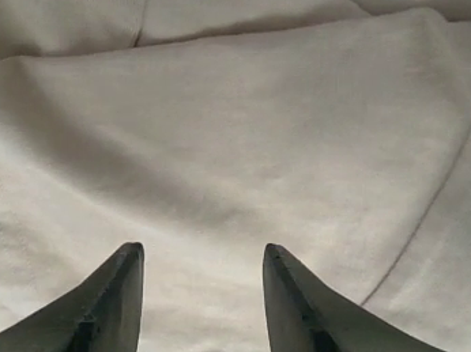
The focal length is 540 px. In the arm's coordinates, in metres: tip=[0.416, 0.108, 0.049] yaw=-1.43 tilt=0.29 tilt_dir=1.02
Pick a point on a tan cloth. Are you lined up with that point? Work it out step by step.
Tan cloth: pixel (274, 55)
Going straight down, the gripper lands at: (226, 184)
Error right in the image: about 0.012 m
Error up in the image: about 0.044 m
Image right, in the arm's axes = (cos(yaw), sin(yaw)) = (cos(-1.43), sin(-1.43)) = (0.140, -0.990)
Image up, in the arm's axes = (-sin(yaw), cos(yaw)) = (0.990, 0.140)
Move = error right * image right + error up * image up = 0.012 * (0.140, -0.990) + 0.044 * (0.990, 0.140) = (0.045, -0.006) m
Target = tip + move = (0.416, 0.108) + (0.045, -0.006) = (0.461, 0.102) m
Distance to move = sqrt(0.045^2 + (-0.006)^2) = 0.045 m
Lined up (within 0.02 m)? 0.045 >= 0.02, so no
